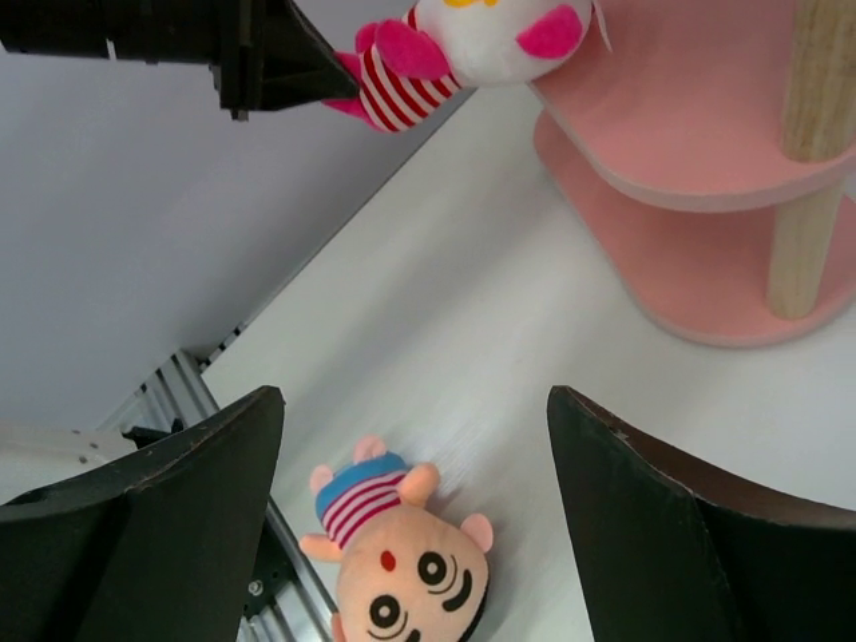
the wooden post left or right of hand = Right.
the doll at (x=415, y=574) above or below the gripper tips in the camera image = Below.
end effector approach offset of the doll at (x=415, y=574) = 0.7 inches.
